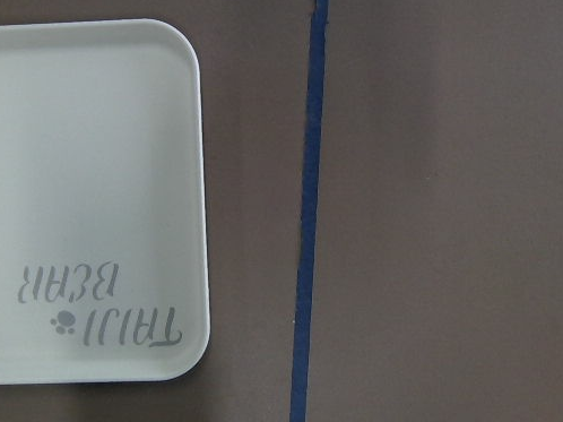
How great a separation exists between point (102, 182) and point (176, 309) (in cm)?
9.5

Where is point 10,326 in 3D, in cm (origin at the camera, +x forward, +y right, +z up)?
(33.5, -17.7, -7.5)

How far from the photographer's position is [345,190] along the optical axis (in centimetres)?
33.8

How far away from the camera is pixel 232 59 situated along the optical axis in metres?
0.331

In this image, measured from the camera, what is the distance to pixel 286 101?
333 mm

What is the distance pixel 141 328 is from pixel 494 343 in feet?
0.752

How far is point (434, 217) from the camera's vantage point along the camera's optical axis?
13.41 inches

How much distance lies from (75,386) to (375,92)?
27.3cm

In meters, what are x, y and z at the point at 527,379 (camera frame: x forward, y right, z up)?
(0.348, 0.160, -0.110)

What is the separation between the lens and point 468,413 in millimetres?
348

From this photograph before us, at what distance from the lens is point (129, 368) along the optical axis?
33.6 cm

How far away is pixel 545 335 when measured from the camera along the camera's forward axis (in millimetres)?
347

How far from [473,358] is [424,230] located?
0.089 metres

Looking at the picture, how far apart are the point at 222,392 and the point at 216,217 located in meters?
0.114

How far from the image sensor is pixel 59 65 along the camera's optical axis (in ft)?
1.070

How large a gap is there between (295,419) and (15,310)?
196 millimetres

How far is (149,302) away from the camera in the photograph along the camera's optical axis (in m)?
0.337

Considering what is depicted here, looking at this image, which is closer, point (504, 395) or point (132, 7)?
point (132, 7)

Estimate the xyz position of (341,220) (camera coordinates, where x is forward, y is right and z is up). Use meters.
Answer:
(0.339, 0.039, -0.006)
